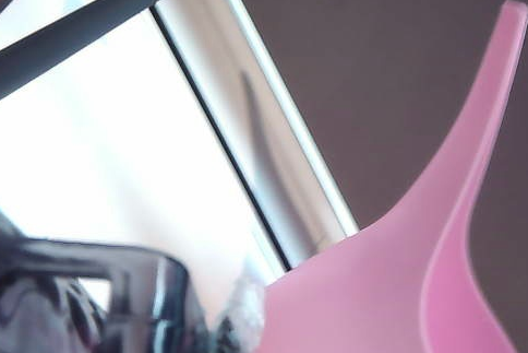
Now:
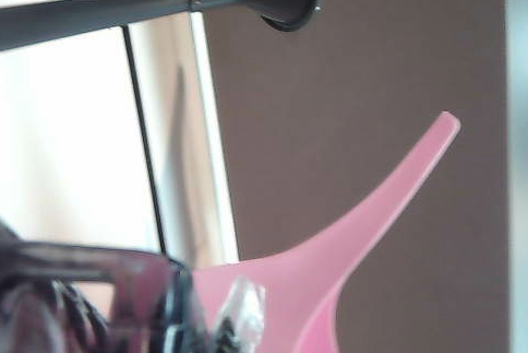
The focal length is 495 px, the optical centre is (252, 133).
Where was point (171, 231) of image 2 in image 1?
[284, 234]
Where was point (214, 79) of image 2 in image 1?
[281, 74]
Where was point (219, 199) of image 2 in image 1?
[327, 190]
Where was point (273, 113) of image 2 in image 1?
[347, 85]
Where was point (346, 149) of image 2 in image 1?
[435, 94]
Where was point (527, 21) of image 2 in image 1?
out of view
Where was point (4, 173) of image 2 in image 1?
[97, 208]
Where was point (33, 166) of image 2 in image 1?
[122, 197]
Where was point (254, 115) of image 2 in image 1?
[330, 94]
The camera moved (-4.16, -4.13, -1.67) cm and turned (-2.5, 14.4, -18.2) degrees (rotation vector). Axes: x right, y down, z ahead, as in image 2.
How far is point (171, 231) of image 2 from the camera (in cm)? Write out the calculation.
Match in image 1: (284, 234)
Lens distortion: small
Without the rotation = (284, 234) rotated by (2.5, -14.4, 18.2) degrees = (130, 199)
Shift in x = 130 − 171 = -41 px
Pixels from centre = 130 − 252 = -122 px
Depth = (focal length × move right − pixels from centre × move ahead) ÷ shift = (495 × (-4.16) − (-122) × (-1.67)) ÷ (-41) = (-2059.2 − 203.74) ÷ (-41) = -2262.94 ÷ (-41) = 55.2 cm
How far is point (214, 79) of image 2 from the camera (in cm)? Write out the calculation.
Match in image 1: (281, 74)
Lens distortion: small
Without the rotation = (281, 74) rotated by (2.5, -14.4, 18.2) degrees = (178, 44)
Shift in x = 178 − 214 = -36 px
Pixels from centre = 178 − 252 = -74 px
Depth = (focal length × move right − pixels from centre × move ahead) ÷ shift = (495 × (-4.16) − (-74) × (-1.67)) ÷ (-36) = (-2059.2 − 123.58) ÷ (-36) = -2182.78 ÷ (-36) = 60.6 cm
